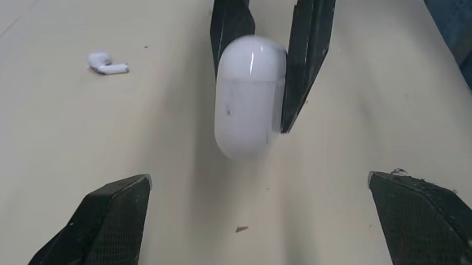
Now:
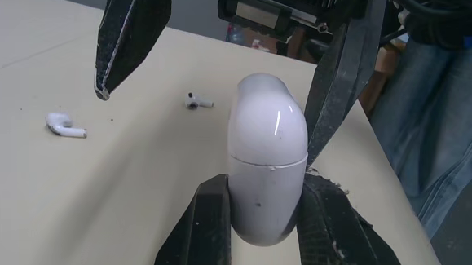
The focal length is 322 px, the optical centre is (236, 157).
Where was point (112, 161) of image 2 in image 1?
[160, 91]
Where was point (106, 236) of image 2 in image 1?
[175, 164]
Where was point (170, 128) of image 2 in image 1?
[205, 44]
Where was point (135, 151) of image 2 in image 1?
[178, 76]
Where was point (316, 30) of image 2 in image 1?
moved
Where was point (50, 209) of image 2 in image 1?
[121, 148]
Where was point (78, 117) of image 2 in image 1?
[114, 51]
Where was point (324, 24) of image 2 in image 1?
moved
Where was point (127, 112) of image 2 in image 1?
[159, 36]
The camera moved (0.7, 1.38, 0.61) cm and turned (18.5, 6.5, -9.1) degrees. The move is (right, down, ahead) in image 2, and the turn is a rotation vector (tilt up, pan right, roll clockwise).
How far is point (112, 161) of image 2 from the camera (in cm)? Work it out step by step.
Same point in image 1: (160, 91)
Lens distortion: small
With the camera's turn undone = (160, 91) rotated by (-18.5, -6.5, 9.1) degrees = (125, 181)
Parallax in y = 181 − 161 = 20 px
Pixels from centre = 181 − 157 = 24 px
Depth = (focal length × move down − pixels from centre × move ahead) ÷ parallax = (322 × 1.38 − 24 × 0.61) ÷ 20 = (444.36 − 14.64) ÷ 20 = 429.72 ÷ 20 = 21.5 cm
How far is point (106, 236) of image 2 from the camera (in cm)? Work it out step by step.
Same point in image 1: (175, 164)
Lens distortion: small
With the camera's turn undone = (175, 164) rotated by (-18.5, -6.5, 9.1) degrees = (122, 260)
Parallax in y = 260 − 236 = 24 px
Pixels from centre = 260 − 157 = 103 px
Depth = (focal length × move down − pixels from centre × move ahead) ÷ parallax = (322 × 1.38 − 103 × 0.61) ÷ 24 = (444.36 − 62.83) ÷ 24 = 381.53 ÷ 24 = 15.9 cm
